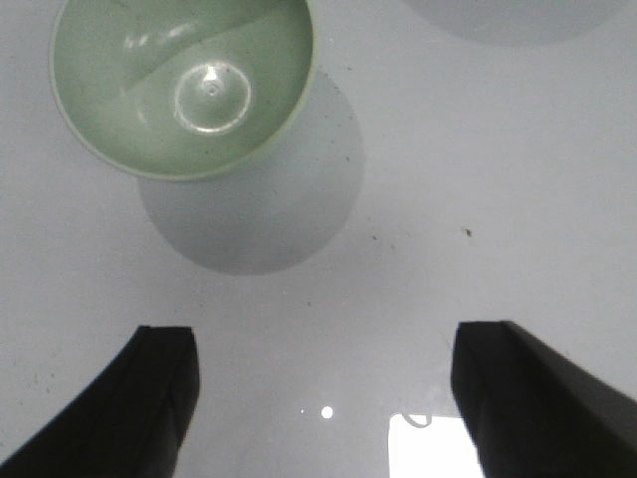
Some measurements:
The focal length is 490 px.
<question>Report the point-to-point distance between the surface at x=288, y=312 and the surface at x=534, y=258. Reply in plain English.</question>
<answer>The direct distance between the surface at x=288, y=312 and the surface at x=534, y=258 works out to 13.9cm.</answer>
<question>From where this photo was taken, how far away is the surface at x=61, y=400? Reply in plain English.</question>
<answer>The camera is separated from the surface at x=61, y=400 by 27.5cm.</answer>
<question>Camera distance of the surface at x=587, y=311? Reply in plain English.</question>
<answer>The distance between the lens and the surface at x=587, y=311 is 26.3cm.</answer>
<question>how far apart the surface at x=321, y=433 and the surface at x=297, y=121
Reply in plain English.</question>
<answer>The segment joining the surface at x=321, y=433 and the surface at x=297, y=121 has a length of 17.6cm.</answer>
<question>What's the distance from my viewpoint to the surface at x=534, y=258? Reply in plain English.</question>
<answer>The distance from the camera to the surface at x=534, y=258 comes out to 27.0cm.</answer>
